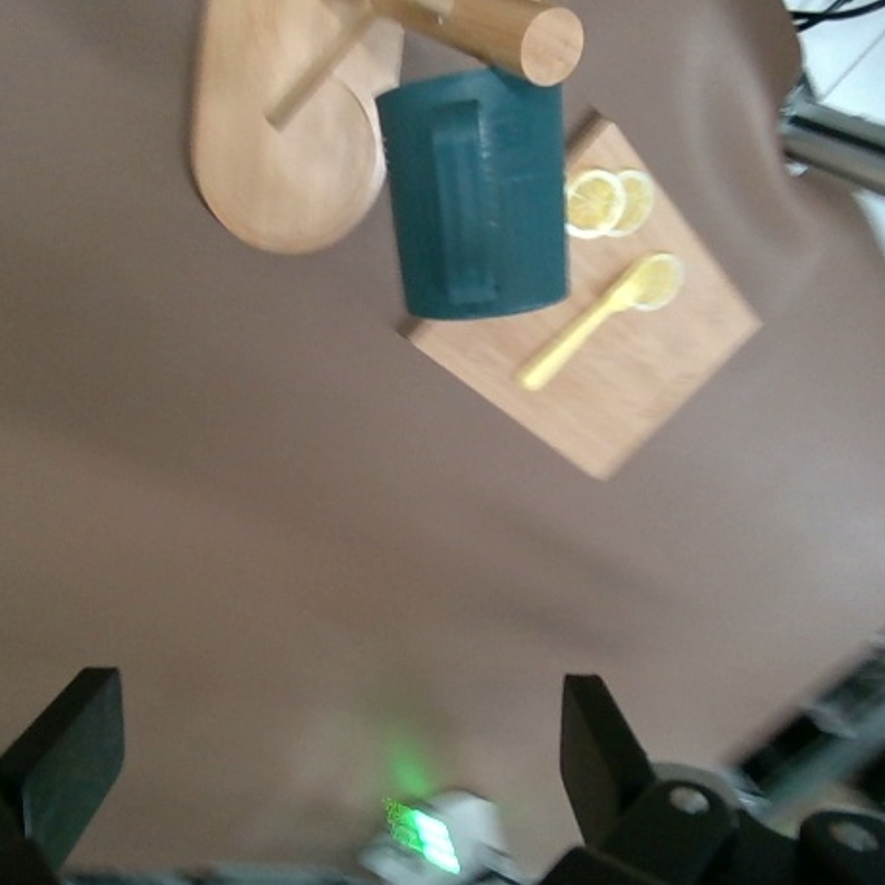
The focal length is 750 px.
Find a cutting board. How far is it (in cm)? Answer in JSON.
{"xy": [639, 368], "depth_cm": 75.9}
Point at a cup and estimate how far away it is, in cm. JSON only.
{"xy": [472, 137], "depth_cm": 27.7}
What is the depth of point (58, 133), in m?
0.47
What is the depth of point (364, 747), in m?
1.02
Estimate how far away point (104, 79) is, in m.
0.46
